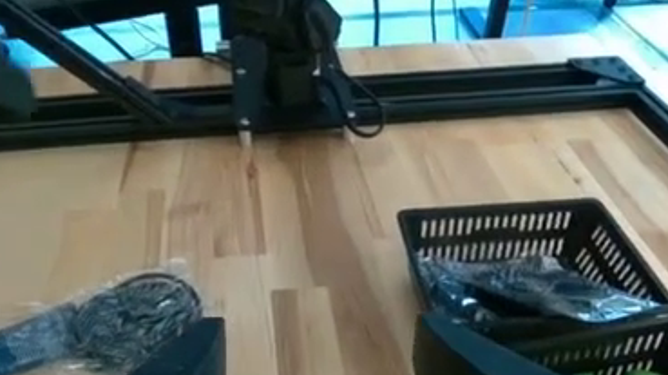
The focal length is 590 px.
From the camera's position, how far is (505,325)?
1.169 ft

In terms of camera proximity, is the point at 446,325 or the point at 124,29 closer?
the point at 446,325

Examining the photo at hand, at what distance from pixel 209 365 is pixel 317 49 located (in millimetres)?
537

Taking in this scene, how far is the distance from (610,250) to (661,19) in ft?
10.187

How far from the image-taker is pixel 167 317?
0.408m

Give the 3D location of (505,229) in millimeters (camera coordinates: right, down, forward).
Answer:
(129, 33, 460)

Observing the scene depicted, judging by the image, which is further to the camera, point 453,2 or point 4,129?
point 453,2

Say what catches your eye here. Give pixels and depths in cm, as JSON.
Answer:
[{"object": "blue tube", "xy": [62, 332], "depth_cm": 39.0}]

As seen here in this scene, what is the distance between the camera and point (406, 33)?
112.81 inches

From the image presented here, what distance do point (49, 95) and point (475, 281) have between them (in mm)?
507

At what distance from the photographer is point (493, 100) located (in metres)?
0.654

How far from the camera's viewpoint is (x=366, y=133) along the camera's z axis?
0.615m

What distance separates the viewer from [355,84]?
2.176ft

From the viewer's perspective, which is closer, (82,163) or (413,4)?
(82,163)

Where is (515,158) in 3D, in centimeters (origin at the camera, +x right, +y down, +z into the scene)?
(17.4, -2.7, 59.3)

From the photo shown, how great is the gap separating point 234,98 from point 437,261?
0.940 ft

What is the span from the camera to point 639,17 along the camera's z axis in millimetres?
3102

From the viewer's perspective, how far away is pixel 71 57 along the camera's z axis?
533 millimetres
